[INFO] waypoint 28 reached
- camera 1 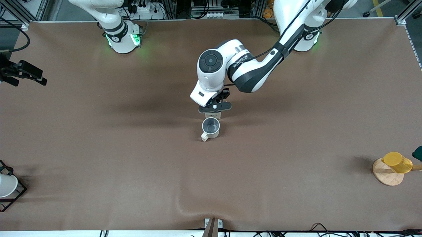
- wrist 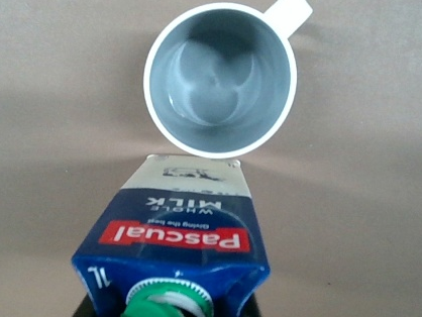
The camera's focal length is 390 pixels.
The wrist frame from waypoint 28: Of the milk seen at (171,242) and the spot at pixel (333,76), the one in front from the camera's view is the milk seen at (171,242).
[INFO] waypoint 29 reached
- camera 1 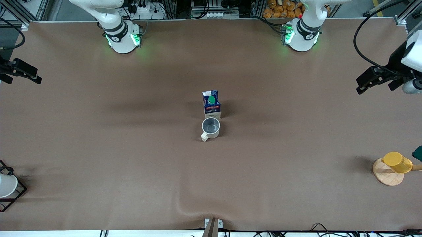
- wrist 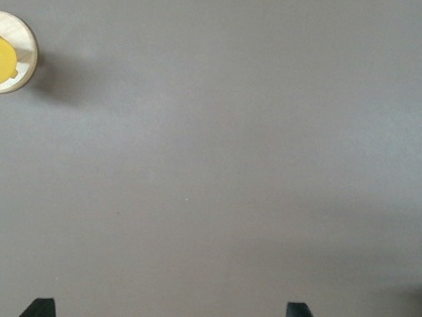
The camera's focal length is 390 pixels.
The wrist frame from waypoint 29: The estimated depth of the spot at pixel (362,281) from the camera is 63.5 cm.
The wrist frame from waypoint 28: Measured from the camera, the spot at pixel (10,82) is 29.9 cm away.
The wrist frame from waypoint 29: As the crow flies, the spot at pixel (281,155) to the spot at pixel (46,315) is 52.7 cm.
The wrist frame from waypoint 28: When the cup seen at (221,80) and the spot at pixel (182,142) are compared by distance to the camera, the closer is the spot at pixel (182,142).
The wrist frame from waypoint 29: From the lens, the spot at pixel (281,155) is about 63.1 cm away.
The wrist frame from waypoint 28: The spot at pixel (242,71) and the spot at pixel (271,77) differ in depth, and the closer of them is the spot at pixel (271,77).
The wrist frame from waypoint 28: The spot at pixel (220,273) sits 13.1 cm from the camera.
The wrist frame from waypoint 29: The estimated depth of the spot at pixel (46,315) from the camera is 13.7 cm.
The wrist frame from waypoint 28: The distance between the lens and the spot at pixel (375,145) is 31.4 cm.
